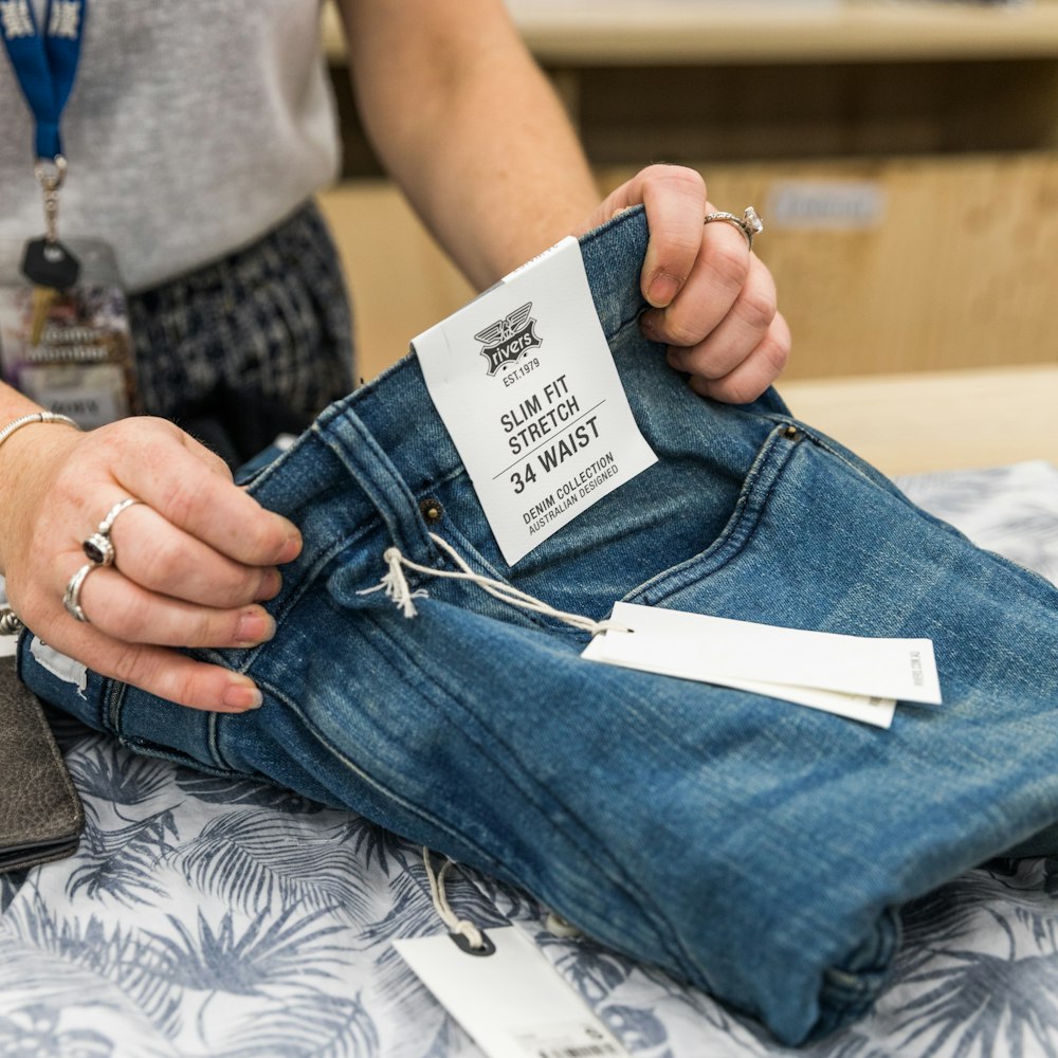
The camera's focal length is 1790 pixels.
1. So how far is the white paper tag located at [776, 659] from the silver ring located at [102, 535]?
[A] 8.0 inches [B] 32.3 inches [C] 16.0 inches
A
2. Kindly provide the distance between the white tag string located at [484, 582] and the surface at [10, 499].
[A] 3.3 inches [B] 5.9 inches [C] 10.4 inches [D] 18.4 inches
B
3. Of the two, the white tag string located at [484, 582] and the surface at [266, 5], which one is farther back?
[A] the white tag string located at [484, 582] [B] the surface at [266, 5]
B
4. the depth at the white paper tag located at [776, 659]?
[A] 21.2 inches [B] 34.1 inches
A
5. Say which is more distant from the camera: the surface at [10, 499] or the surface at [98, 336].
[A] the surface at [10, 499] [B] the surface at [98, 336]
B
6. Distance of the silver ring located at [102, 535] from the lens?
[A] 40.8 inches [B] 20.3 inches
B
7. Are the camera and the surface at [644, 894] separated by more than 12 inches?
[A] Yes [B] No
A
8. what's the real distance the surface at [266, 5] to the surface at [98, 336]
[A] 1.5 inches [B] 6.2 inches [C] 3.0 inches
B
